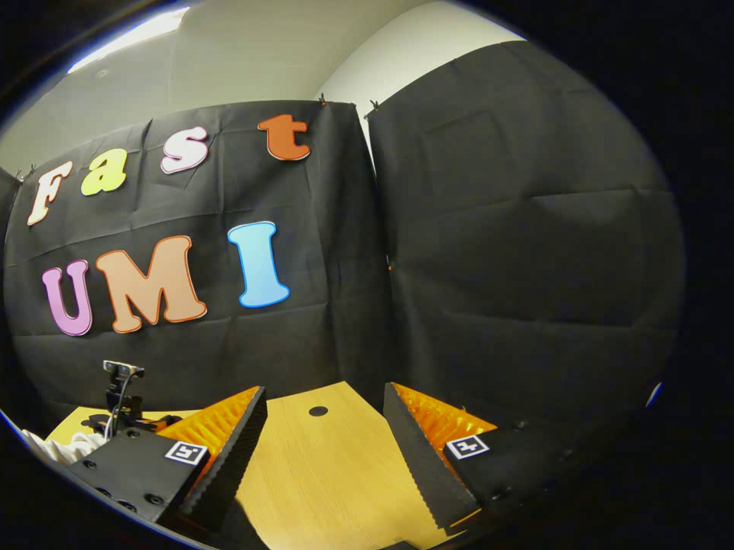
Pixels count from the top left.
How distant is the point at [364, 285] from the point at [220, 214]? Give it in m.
roughly 0.573 metres
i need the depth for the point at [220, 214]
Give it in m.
roughly 0.697 metres
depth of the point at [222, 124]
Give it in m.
roughly 0.698 metres
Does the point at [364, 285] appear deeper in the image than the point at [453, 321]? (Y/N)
Y
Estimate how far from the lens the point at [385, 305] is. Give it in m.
roughly 0.958 metres
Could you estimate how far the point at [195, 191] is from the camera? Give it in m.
roughly 0.657 metres
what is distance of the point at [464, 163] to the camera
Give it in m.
roughly 0.645 metres
